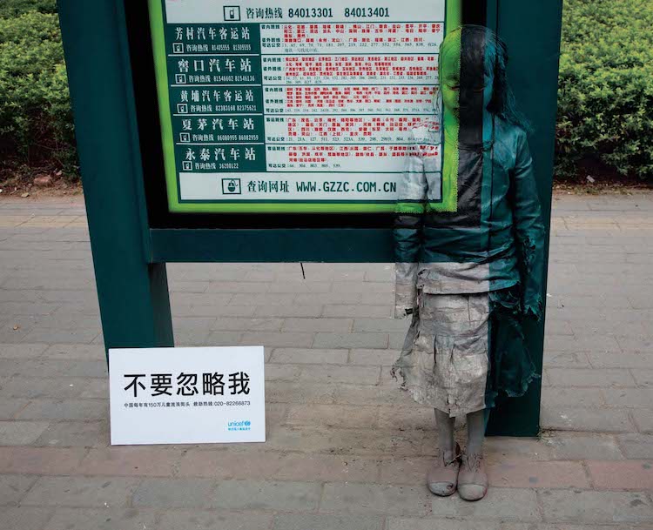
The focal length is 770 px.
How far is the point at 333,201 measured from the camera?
3.57 meters

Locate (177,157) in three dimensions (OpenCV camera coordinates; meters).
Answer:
(-0.69, -0.50, 3.58)

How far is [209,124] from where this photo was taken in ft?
11.5

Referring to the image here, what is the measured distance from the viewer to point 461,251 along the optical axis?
320 centimetres

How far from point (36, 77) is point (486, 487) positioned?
326 inches

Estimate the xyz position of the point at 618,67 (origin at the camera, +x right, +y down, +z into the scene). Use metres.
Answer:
(3.24, -2.19, 8.54)

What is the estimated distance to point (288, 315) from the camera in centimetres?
546

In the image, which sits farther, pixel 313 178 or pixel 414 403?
pixel 414 403

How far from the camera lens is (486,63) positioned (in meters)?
3.09

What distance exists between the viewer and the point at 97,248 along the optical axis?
3744 millimetres

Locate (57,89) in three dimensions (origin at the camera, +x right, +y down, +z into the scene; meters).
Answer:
(-3.12, -2.04, 8.91)

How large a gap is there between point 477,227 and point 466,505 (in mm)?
1192

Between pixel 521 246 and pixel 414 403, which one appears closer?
pixel 521 246

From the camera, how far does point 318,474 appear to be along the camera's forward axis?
3.55 metres

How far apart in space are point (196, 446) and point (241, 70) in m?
1.83

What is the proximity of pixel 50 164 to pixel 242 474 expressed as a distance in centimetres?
667

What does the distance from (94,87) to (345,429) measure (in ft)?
6.75

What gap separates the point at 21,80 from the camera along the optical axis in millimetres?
9078

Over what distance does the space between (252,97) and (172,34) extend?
17.5 inches

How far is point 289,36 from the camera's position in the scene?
3.37 metres
